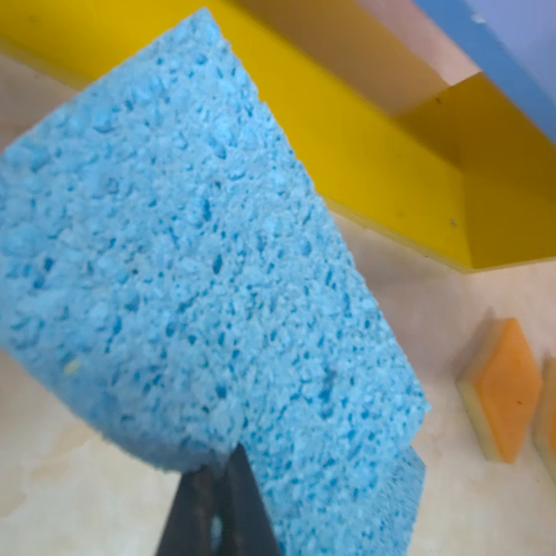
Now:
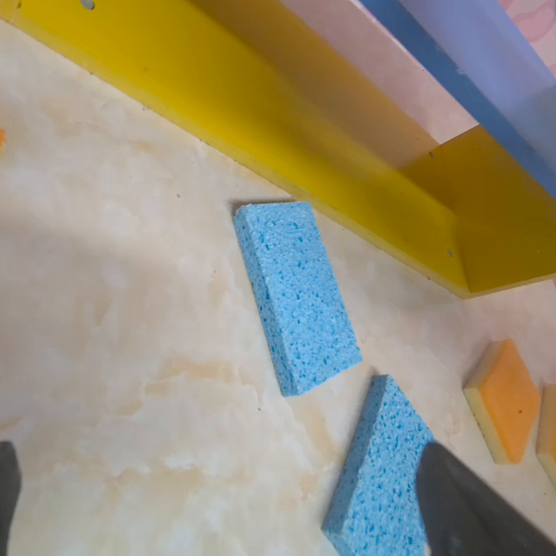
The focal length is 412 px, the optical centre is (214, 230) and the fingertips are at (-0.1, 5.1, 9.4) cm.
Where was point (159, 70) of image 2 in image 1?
[55, 19]
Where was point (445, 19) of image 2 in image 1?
out of view
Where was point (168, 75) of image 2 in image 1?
[71, 24]
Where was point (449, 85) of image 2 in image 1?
[461, 38]
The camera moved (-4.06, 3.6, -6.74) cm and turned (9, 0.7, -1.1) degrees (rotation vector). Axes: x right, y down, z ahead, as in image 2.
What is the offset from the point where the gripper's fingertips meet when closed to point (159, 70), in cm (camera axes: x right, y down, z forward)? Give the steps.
Same point in image 1: (55, 19)
Lens distortion: small
Without the rotation = (55, 19) rotated by (-9, -0.7, 1.1) degrees = (63, 92)
Shift in x = 63 - 159 = -96 px
Pixels from centre = 63 - 214 = -151 px
Depth = (focal length * move right - pixels from centre * move ahead) / shift = (412 * (-4.06) - (-151) * (-6.74)) / (-96) = (-1672.72 - 1017.74) / (-96) = -2690.46 / (-96) = 28.0 cm
Right of the camera ~ -3.7 cm
Down from the camera ~ -10.2 cm
From the fingertips = (right, down, depth) - fingertips = (-3.7, -10.2, 28.0) - (-0.1, 5.1, 9.4) = (-3.6, -15.3, 18.6) cm
Between the fingers? no
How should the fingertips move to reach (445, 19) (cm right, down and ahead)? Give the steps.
Same point in image 1: out of view, so can't triangulate
Depth ~ 24.5 cm
Right of the camera ~ 13.8 cm
Down from the camera ~ -11.8 cm
From the fingertips = (right, down, depth) - fingertips = (13.8, -11.8, 24.5) - (-0.1, 5.1, 9.4) = (13.9, -16.9, 15.1) cm
Between the fingers? no
